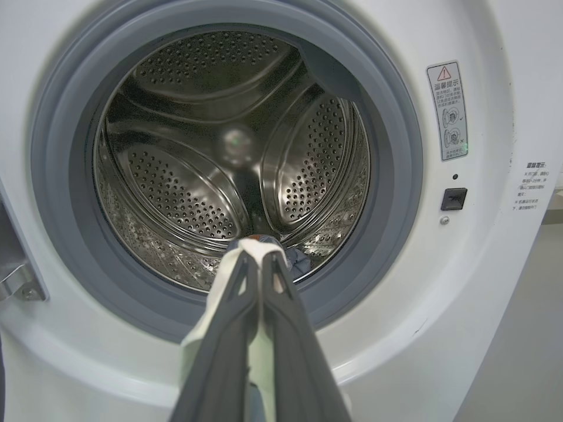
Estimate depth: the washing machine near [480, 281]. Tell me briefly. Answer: Depth: 31.5 cm.
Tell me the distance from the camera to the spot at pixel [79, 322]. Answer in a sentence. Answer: I'd say 27.0 cm.
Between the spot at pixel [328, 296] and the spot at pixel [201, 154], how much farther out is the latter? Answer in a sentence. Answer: It's 25.8 cm farther away.
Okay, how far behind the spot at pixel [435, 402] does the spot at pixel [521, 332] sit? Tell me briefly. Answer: Looks like 31.5 cm.
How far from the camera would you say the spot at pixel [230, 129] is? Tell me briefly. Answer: 56.0 cm or so.
